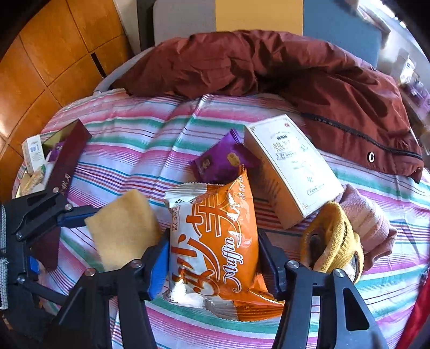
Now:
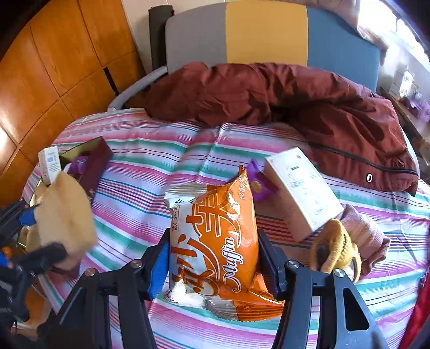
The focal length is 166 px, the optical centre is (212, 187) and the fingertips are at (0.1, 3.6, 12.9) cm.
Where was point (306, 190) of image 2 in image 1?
[296, 164]
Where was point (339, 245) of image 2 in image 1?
[338, 236]
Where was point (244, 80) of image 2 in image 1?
[224, 46]
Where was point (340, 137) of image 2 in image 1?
[337, 108]
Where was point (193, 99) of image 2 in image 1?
[168, 69]
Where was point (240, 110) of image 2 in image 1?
[222, 79]
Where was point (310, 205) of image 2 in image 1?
[301, 183]
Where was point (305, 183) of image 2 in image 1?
[294, 155]
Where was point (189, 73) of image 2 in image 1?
[165, 44]
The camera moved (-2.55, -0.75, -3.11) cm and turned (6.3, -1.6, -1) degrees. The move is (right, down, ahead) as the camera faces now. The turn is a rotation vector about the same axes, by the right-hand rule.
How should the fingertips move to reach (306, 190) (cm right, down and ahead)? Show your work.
Match in image 1: (296, 164)
Lens distortion: too large to triangulate
Estimated depth ≈ 15.5 cm
Right of the camera ≈ 9.9 cm
Down from the camera ≈ 0.3 cm
From the fingertips = (right, down, depth) - fingertips = (9.9, 0.3, 15.5) - (0.1, 3.6, 12.9) = (9.8, -3.3, 2.6) cm
Would the fingertips close on that exact spot? no
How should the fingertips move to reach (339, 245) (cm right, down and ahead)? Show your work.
Match in image 1: (338, 236)
Lens distortion: too large to triangulate
Estimated depth ≈ 11.2 cm
Right of the camera ≈ 11.6 cm
Down from the camera ≈ 5.3 cm
From the fingertips = (right, down, depth) - fingertips = (11.6, 5.3, 11.2) - (0.1, 3.6, 12.9) = (11.5, 1.7, -1.7) cm
Would the fingertips close on that exact spot? no
